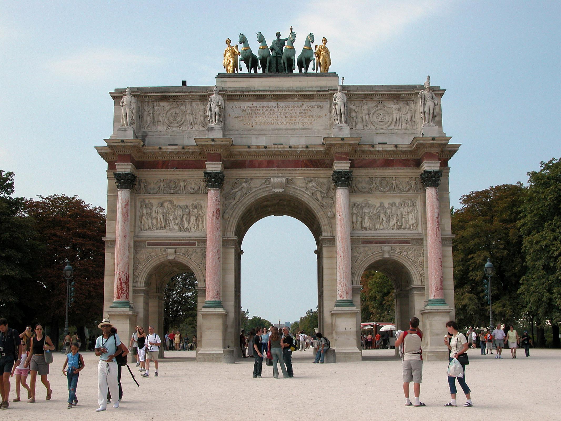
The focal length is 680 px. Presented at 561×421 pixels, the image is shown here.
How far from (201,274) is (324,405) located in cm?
2017

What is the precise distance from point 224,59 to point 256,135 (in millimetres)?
5104

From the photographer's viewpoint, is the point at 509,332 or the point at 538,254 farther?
the point at 538,254

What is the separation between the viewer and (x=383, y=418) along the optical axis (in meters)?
12.3

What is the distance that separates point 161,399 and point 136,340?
9.14 m

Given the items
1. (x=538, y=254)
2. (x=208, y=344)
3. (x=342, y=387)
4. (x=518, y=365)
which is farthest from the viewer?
(x=538, y=254)

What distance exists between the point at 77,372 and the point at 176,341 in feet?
132

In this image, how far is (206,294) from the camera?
1296 inches

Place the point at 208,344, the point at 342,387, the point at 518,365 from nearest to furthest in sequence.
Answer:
the point at 342,387, the point at 518,365, the point at 208,344

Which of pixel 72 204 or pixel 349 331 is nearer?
pixel 349 331

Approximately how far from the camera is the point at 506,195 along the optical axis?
178 ft

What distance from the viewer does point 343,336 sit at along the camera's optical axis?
31703mm

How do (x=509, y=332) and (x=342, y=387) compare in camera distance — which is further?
(x=509, y=332)

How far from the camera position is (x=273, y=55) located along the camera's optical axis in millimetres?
37094

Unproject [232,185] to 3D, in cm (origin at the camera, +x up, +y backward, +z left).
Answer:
(124, -3456, 242)

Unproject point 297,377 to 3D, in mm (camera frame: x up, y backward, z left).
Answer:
(-5342, -21906, -531)

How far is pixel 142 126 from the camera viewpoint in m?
35.2

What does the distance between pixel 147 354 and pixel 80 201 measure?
34.8 meters

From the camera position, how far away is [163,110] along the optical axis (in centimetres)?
3538

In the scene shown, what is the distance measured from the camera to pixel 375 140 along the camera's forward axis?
115 feet

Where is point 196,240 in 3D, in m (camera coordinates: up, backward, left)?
(-1.47, -34.03, 4.20)

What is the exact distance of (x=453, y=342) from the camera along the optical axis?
14.1m

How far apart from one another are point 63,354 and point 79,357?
3314cm
